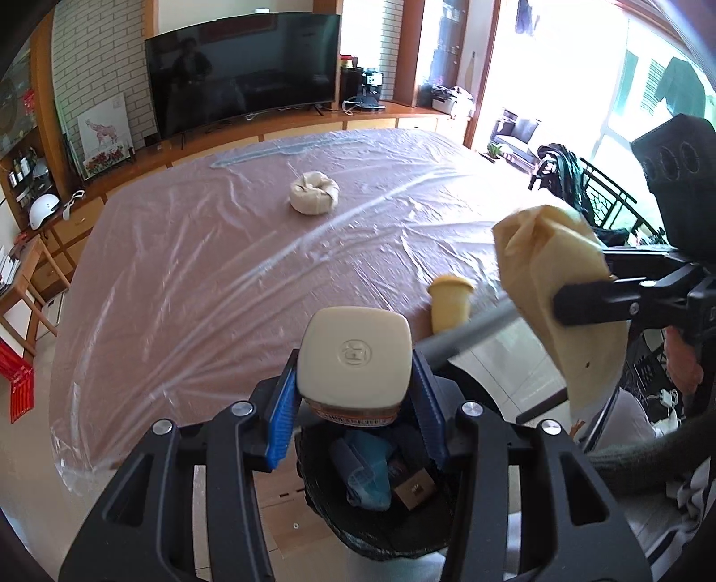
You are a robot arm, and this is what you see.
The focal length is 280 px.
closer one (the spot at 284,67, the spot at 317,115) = spot at 284,67
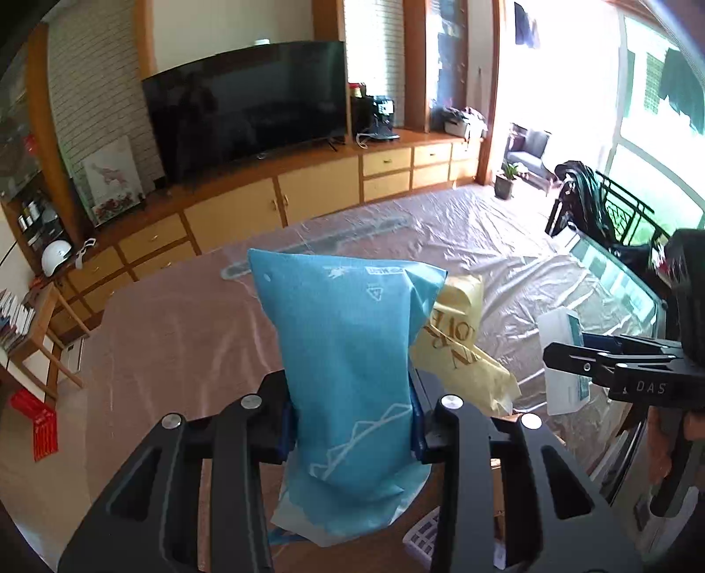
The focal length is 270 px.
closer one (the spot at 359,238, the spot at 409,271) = spot at 409,271
